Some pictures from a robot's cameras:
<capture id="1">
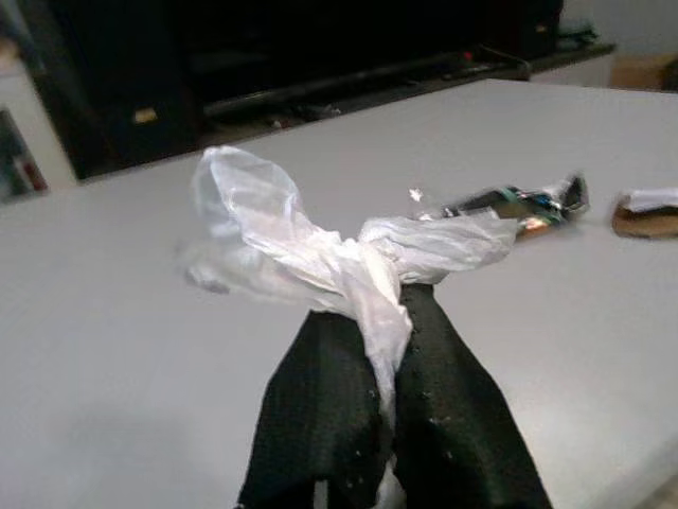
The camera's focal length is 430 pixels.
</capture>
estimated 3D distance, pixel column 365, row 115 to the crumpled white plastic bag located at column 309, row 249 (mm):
834
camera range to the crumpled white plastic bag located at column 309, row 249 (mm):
87
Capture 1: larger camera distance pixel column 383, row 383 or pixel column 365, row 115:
pixel column 365, row 115
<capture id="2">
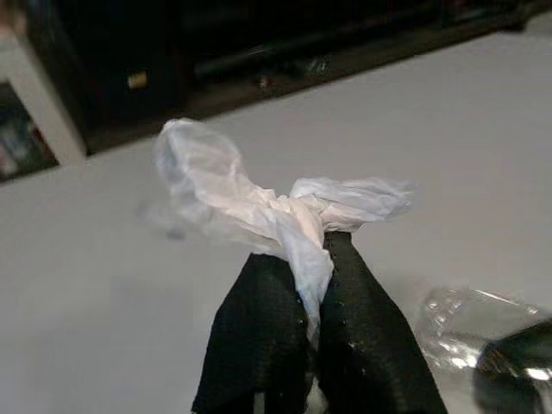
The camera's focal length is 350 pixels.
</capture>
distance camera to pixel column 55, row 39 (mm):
838
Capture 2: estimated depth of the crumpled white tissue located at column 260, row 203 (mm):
86
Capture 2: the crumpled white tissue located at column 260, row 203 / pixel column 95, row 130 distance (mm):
976
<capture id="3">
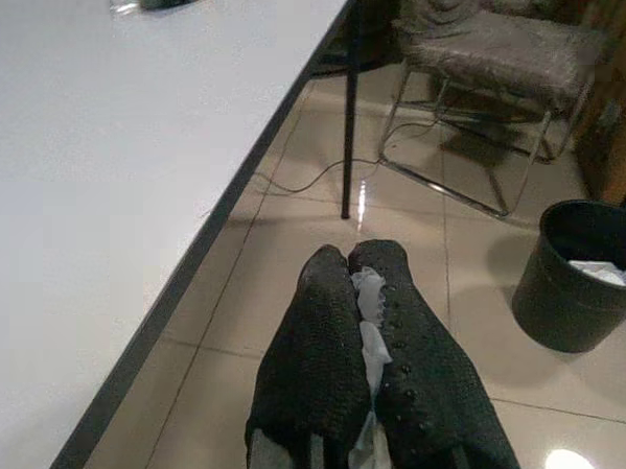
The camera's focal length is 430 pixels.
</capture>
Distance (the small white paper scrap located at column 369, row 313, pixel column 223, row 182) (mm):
190
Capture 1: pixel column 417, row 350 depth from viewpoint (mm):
65
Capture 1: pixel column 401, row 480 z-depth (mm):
63
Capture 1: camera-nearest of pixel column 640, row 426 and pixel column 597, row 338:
pixel column 640, row 426
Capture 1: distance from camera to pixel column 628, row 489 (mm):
175
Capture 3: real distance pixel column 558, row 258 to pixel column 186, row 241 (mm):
797
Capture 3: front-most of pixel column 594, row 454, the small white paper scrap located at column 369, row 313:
small white paper scrap located at column 369, row 313
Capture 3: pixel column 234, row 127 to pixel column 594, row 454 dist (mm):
909
